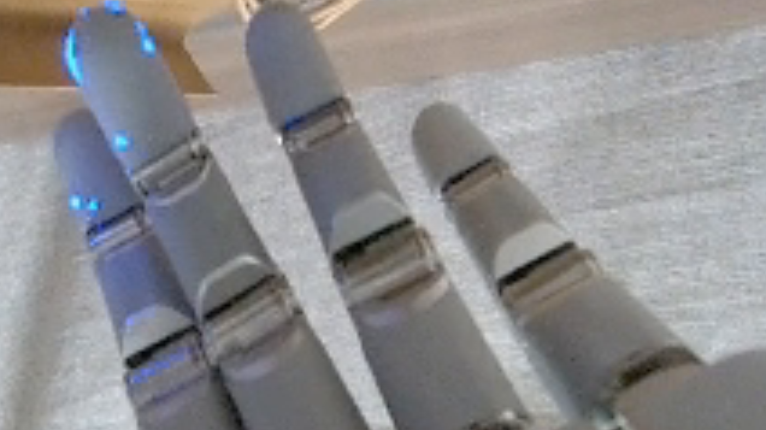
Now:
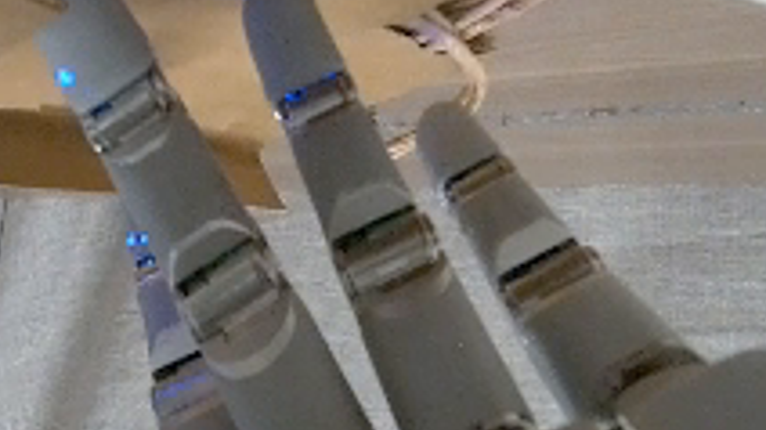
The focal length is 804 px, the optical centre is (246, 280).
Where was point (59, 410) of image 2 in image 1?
[29, 359]
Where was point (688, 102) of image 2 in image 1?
out of view
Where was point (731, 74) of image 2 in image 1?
out of view
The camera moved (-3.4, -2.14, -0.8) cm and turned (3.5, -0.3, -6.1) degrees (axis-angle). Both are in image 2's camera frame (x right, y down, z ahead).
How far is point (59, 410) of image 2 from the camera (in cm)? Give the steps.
Match in image 1: (29, 359)
Lens distortion: small, but non-square pixels can throw off triangulation
Depth by eye ≈ 78.5 cm
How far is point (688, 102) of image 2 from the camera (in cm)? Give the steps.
Match in image 1: out of view, so can't triangulate
Depth by eye ≈ 30.6 cm
